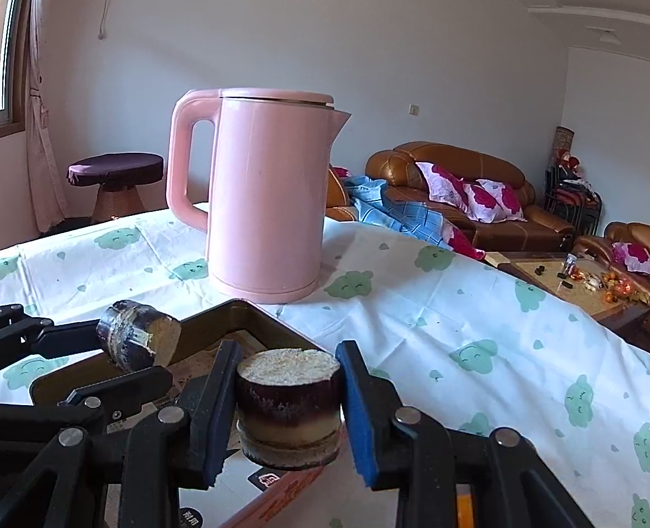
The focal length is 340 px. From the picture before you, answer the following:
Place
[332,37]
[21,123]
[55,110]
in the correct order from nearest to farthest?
1. [21,123]
2. [55,110]
3. [332,37]

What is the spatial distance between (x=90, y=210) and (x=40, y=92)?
3.036 feet

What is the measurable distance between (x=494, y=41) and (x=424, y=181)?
6.436 feet

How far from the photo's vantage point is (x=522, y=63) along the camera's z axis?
2.841 meters

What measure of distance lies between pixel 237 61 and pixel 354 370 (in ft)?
8.066

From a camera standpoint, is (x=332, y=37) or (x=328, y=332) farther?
(x=332, y=37)

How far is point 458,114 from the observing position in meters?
2.834

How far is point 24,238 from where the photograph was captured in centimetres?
148.7

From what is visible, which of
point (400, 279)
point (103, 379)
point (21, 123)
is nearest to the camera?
point (103, 379)

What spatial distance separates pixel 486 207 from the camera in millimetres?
2421

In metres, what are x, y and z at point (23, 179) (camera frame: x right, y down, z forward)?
(-1.815, -0.526, 1.415)

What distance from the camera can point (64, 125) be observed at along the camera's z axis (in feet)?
5.511

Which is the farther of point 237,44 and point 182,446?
point 237,44

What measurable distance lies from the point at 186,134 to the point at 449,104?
305.0cm

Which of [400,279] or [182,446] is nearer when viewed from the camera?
[182,446]

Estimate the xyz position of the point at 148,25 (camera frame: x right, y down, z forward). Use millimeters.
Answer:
(-1127, -1617, 1635)

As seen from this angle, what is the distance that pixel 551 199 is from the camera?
3273 mm

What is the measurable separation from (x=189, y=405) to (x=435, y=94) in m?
3.190

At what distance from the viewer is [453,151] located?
275.1 cm

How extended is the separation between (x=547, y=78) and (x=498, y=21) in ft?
3.582

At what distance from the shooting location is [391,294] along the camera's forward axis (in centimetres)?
40.7

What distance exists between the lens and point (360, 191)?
4.699ft

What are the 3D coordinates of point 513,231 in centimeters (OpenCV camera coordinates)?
(152.1, -25.7, 242.5)
